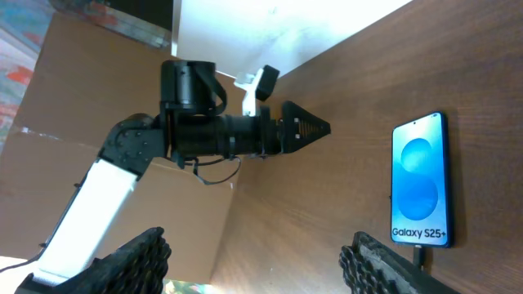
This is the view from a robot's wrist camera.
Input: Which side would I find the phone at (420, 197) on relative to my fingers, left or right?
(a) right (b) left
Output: (a)
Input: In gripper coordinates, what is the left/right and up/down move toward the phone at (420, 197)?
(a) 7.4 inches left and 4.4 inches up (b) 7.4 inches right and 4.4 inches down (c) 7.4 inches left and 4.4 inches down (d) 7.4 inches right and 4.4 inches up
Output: (b)
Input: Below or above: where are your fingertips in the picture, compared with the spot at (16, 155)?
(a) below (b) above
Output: (a)
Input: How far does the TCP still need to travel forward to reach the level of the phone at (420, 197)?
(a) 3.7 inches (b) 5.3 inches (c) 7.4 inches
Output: (c)
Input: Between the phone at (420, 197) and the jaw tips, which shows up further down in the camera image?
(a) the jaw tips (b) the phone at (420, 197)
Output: (a)
